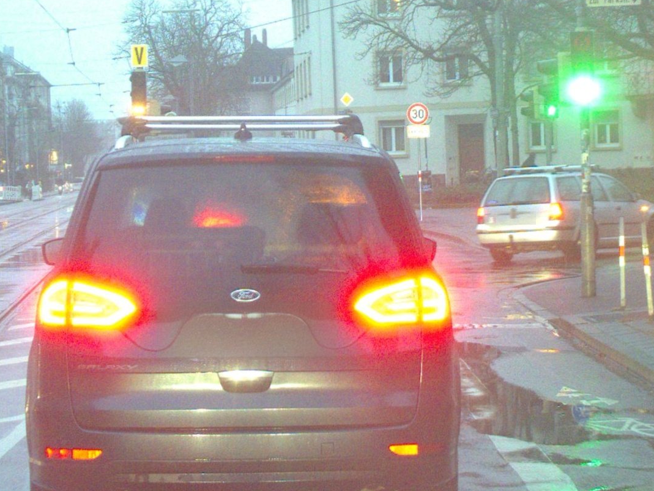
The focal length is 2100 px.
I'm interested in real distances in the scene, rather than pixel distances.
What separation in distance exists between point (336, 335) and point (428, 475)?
2.12 feet

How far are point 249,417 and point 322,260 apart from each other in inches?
26.2

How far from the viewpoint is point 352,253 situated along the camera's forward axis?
810 centimetres

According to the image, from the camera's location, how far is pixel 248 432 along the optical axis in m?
7.98

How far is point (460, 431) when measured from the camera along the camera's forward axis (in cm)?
812

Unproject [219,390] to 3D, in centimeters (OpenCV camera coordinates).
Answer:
(-41, 55, 804)

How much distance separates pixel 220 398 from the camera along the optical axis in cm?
804

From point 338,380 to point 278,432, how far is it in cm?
30

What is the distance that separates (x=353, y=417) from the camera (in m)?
8.10

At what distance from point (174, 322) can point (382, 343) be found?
803 millimetres

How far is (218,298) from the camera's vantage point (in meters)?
8.06

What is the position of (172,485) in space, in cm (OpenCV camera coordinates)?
(-59, 92, 811)

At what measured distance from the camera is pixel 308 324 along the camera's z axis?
807 cm

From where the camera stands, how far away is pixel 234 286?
8.09 m

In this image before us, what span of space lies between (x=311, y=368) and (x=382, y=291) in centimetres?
41

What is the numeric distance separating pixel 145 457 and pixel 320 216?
3.76ft

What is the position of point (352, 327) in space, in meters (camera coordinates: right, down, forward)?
(0.10, 0.32, 8.12)

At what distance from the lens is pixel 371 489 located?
8144mm
